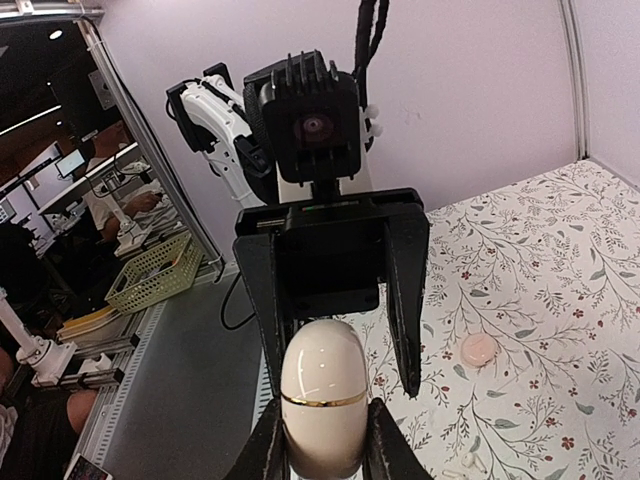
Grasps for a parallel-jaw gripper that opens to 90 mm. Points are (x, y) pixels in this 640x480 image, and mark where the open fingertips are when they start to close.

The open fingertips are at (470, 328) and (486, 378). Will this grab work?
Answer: Yes

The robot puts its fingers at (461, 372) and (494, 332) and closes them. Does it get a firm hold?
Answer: Yes

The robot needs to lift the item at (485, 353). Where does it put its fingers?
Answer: [[454, 354], [503, 349]]

